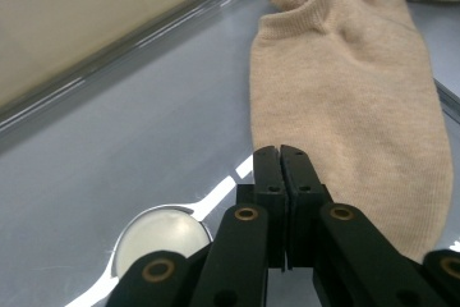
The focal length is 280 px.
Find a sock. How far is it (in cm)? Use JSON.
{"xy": [345, 100], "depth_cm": 11.6}
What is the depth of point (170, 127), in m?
0.13
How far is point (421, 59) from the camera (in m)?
0.12
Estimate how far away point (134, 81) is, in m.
0.14
